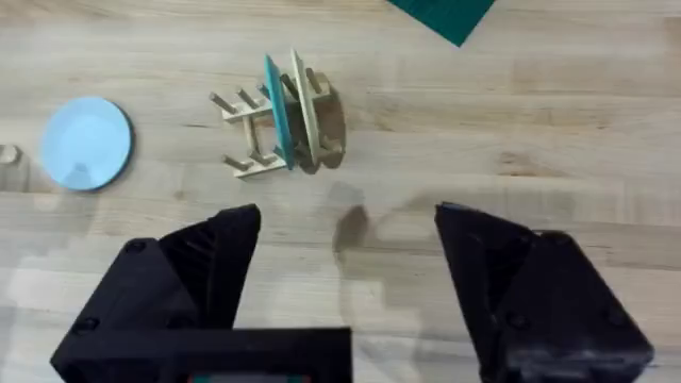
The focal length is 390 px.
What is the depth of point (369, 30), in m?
0.458
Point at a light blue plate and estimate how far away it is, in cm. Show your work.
Position in the image: (86, 148)
Opposite edges: (86, 98), (86, 189)
Span in the image = 189 - 98 = 91 px
Real span ~ 11.4 cm
Distance = focal length * real span / span in the image = 390 * 11.4 / 91 = 48.9 cm
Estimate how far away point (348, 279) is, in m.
0.431
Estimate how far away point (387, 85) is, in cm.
44.9
